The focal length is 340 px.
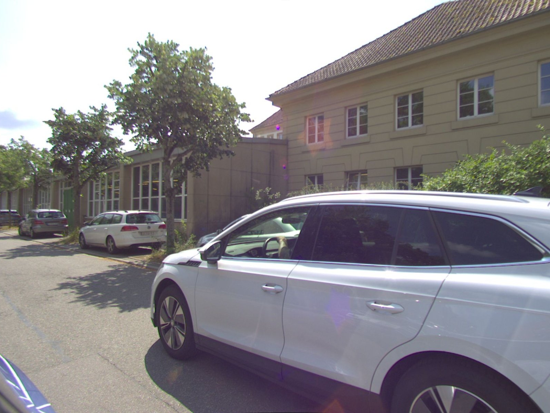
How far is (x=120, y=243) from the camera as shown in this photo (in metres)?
11.5

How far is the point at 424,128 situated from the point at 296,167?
281 inches

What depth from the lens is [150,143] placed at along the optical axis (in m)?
12.3

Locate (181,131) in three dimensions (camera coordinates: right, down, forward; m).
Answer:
(-2.85, -2.24, 10.62)

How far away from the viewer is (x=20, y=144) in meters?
22.8

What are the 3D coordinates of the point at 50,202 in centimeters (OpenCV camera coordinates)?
(-2147, -34, 3372)

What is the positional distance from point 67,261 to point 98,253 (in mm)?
1925

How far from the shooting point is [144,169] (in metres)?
21.8

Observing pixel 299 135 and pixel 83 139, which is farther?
pixel 299 135

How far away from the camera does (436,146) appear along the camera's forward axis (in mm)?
13602

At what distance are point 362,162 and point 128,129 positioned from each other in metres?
10.4

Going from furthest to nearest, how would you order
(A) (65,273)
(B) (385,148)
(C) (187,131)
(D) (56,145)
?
1. (D) (56,145)
2. (B) (385,148)
3. (C) (187,131)
4. (A) (65,273)

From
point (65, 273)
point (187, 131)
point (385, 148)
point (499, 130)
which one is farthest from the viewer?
point (385, 148)

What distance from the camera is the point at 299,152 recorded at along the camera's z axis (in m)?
18.8

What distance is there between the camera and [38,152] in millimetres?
24721

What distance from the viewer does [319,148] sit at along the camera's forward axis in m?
17.7

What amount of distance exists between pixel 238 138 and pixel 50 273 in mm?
5936

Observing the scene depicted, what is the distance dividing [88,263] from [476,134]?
13.9m

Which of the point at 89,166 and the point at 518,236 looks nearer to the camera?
the point at 518,236

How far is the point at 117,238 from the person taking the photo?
1157 centimetres

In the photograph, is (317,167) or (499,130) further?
(317,167)

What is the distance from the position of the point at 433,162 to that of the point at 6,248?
722 inches

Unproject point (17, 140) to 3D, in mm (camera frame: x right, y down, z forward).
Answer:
(-16555, -4117, 22759)
